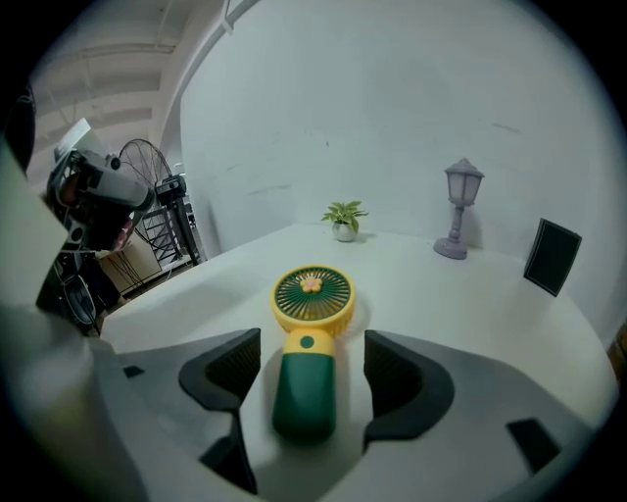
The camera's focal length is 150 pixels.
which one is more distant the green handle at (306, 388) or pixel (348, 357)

Looks like pixel (348, 357).

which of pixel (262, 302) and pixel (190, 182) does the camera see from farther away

It's pixel (190, 182).

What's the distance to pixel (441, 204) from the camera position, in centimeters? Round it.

Somewhere near 27 centimeters.

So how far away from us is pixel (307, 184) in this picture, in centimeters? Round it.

I'd estimate 46 centimeters.

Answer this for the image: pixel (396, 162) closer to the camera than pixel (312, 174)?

yes

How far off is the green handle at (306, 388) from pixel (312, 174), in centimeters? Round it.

About 50 centimeters.

